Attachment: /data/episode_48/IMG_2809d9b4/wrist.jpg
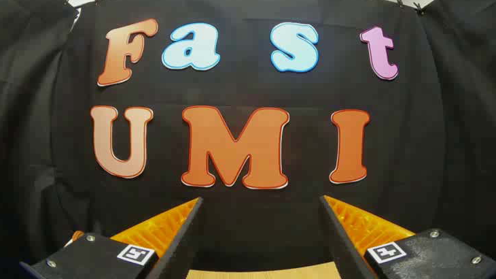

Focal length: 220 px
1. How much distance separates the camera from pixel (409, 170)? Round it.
Roughly 70 cm from the viewpoint.
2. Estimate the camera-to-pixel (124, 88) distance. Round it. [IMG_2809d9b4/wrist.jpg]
That's 75 cm.
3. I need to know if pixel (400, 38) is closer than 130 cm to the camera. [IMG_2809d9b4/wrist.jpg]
yes
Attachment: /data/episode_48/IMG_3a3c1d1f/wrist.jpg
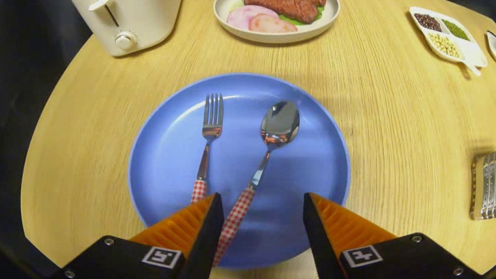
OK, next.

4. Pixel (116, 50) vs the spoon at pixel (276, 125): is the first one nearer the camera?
no
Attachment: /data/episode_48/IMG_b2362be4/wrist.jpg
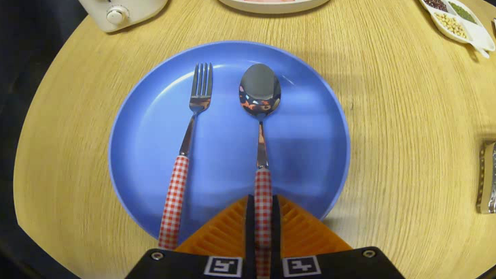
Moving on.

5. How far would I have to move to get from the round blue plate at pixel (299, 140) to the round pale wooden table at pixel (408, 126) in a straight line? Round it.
About 12 cm apart.
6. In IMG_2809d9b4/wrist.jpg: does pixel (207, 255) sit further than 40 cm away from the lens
yes
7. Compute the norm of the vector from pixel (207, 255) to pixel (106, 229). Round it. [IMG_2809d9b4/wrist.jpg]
It comes to 47 cm.
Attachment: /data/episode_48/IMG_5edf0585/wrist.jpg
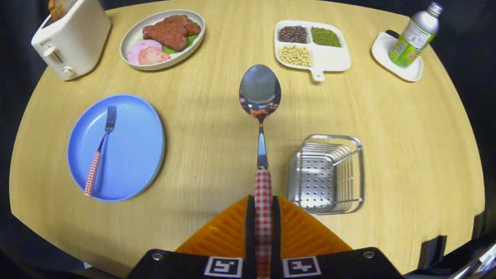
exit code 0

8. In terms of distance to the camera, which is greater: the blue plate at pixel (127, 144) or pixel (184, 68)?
I'd go with pixel (184, 68).
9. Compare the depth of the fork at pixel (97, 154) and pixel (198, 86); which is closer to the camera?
Closer: the fork at pixel (97, 154)
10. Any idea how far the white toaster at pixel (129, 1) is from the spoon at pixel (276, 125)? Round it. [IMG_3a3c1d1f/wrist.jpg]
Close to 27 cm.
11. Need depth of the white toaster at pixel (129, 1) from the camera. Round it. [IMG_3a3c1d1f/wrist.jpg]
Roughly 21 cm.
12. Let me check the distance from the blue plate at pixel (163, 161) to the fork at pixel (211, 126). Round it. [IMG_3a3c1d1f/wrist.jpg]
It's about 7 cm.
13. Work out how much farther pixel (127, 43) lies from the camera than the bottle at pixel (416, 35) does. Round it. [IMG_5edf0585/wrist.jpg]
Approximately 14 cm.
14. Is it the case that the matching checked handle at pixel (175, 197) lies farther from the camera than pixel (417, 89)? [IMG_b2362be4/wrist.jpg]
no
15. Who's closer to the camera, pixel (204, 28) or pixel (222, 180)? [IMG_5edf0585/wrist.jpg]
It's pixel (222, 180).
